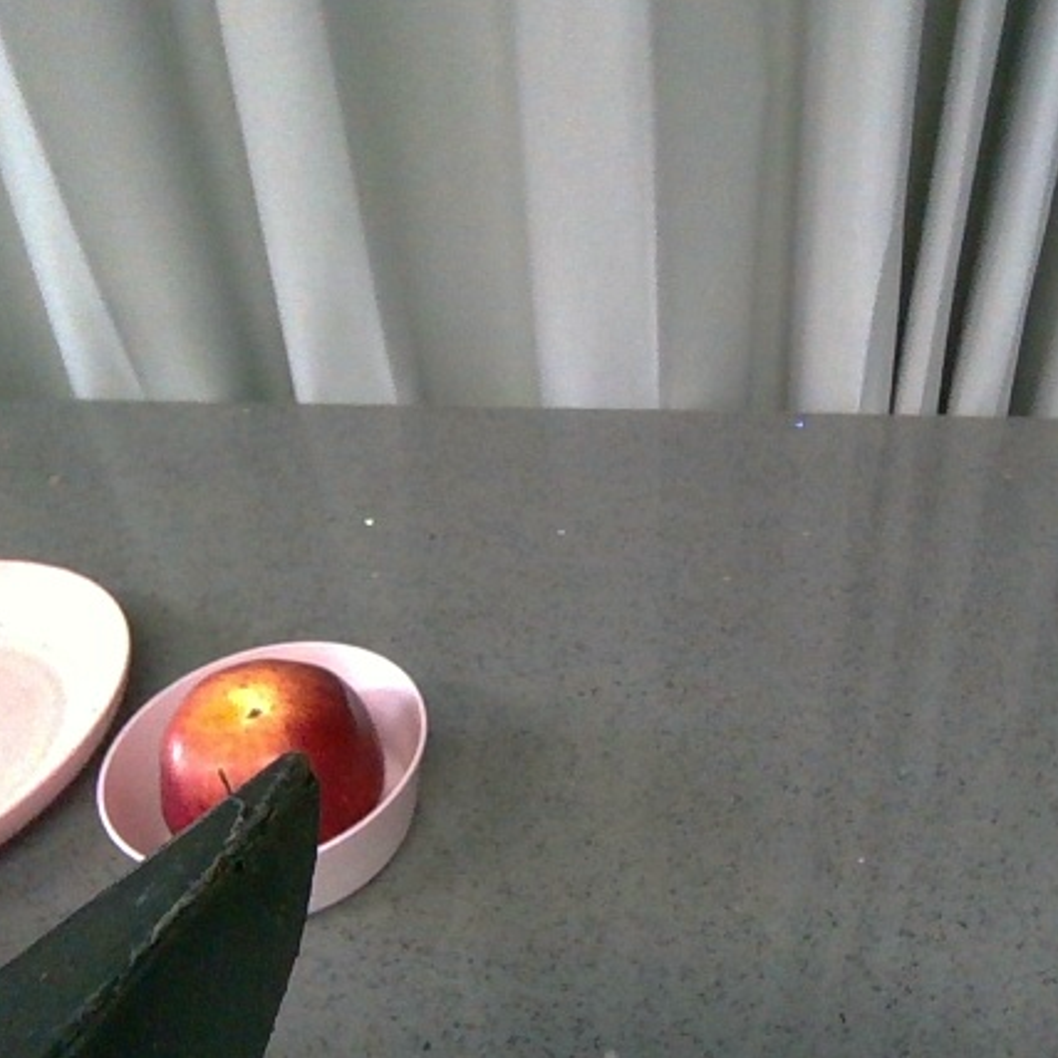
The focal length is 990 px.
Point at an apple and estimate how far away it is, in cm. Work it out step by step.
Position in the image: (256, 709)
Edge pixels: (162, 741), (379, 755)
Size in pixels = √((379 - 162)² + (755 - 741)²) = 217 px
Real size ≈ 7.5 cm
Distance = focal length × real size / size in pixels = 990 × 7.5 / 217 = 34.2 cm
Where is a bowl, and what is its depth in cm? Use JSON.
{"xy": [355, 856], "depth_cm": 36.0}
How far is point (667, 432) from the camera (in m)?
0.709
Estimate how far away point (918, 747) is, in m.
0.437
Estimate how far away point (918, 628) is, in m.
0.508
